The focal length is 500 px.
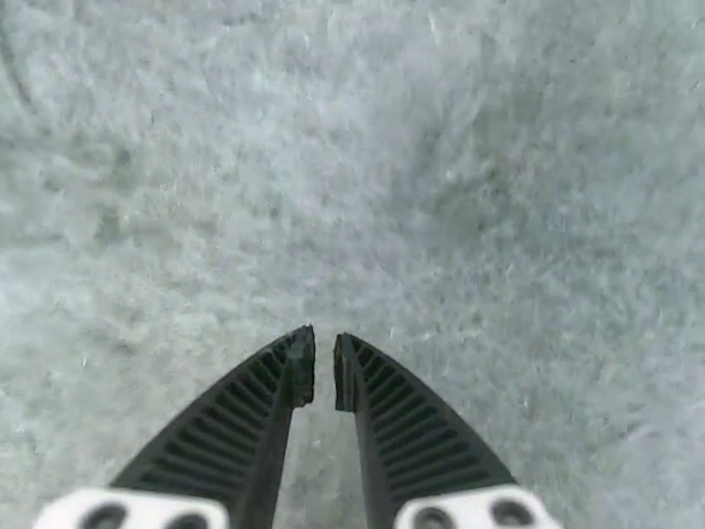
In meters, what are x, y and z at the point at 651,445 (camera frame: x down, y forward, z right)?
(0.077, 0.207, 0.126)

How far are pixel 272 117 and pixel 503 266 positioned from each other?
107mm

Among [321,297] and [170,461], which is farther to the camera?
[321,297]

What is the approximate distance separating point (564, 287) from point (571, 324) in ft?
0.05

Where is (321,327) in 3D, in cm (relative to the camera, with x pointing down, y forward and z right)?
(2.7, 20.2, -1.0)

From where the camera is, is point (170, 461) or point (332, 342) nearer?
point (170, 461)

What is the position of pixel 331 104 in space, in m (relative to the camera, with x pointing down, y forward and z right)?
(-0.059, 0.189, -0.006)

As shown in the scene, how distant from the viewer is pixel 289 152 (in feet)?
0.63

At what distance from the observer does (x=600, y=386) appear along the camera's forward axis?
8.04 inches

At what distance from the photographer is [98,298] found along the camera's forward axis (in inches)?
7.95

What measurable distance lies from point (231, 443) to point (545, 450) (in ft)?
0.53

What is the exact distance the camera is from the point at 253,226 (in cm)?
19.6

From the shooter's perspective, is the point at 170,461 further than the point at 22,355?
No

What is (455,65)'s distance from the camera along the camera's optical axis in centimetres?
18.7

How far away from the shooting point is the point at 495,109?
189 mm

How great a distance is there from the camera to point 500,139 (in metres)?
0.19

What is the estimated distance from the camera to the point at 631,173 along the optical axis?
0.633 feet

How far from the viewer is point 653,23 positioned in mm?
185

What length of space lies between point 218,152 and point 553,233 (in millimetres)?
134

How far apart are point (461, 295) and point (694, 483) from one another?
0.13 m

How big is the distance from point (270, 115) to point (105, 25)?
69 millimetres
